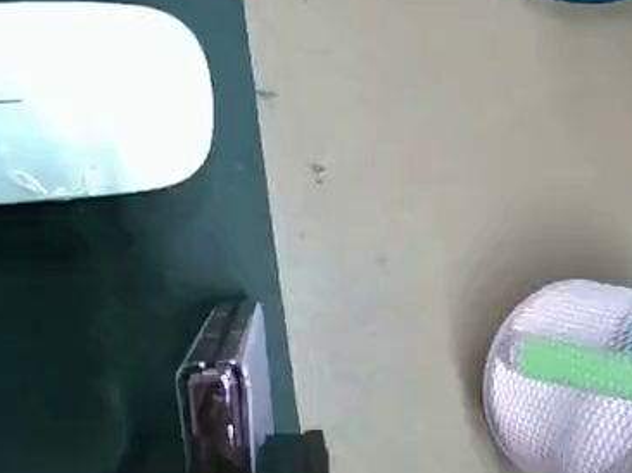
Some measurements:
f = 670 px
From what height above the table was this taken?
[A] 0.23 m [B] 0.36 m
A
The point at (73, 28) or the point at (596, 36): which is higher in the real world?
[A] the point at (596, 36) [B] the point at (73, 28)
B
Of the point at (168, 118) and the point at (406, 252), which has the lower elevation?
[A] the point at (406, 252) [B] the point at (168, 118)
A
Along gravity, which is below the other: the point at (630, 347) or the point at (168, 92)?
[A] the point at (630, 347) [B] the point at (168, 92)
B
